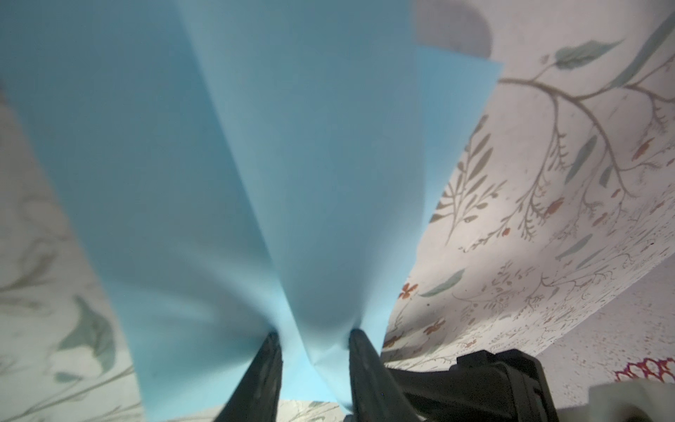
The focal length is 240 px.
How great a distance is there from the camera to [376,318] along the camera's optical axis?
10.9 centimetres

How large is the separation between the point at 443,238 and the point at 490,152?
36mm

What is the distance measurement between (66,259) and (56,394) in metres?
0.05

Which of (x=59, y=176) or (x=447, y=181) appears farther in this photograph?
(x=447, y=181)

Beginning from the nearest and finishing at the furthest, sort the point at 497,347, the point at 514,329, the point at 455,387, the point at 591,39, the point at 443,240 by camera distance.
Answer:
1. the point at 591,39
2. the point at 443,240
3. the point at 455,387
4. the point at 514,329
5. the point at 497,347

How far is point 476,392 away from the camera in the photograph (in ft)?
0.41

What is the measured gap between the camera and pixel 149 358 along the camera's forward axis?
2.97 inches

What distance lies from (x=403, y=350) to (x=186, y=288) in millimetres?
156

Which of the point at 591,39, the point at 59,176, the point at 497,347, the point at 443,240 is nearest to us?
the point at 59,176

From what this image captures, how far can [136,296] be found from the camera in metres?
0.06

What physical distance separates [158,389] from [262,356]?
1.74 inches

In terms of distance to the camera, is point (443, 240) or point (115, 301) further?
point (443, 240)

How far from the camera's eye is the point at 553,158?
0.312 ft

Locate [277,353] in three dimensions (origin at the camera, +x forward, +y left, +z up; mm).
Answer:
(83, 14, -48)

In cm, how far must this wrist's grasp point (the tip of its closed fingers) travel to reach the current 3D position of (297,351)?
1.5

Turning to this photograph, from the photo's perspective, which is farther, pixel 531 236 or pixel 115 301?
pixel 531 236

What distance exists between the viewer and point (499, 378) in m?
0.13

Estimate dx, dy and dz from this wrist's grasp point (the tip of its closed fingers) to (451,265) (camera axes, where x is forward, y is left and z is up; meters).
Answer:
(0.022, -0.067, 0.025)

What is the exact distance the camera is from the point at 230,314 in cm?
7.6

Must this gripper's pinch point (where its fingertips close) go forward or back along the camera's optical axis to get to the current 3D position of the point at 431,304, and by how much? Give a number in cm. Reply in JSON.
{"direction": "forward", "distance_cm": 4.1}

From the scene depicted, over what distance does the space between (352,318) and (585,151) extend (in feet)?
0.40

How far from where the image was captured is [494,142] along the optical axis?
0.253 ft

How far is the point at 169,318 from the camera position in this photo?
6.9 cm

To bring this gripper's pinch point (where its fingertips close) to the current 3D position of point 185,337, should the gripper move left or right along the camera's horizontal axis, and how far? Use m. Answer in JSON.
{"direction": "left", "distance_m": 0.041}

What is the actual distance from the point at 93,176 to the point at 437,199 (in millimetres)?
92

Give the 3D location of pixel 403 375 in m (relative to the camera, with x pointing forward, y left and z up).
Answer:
(0.130, -0.047, -0.086)

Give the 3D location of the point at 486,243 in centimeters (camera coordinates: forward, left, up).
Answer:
(11.6, -8.3, -1.6)
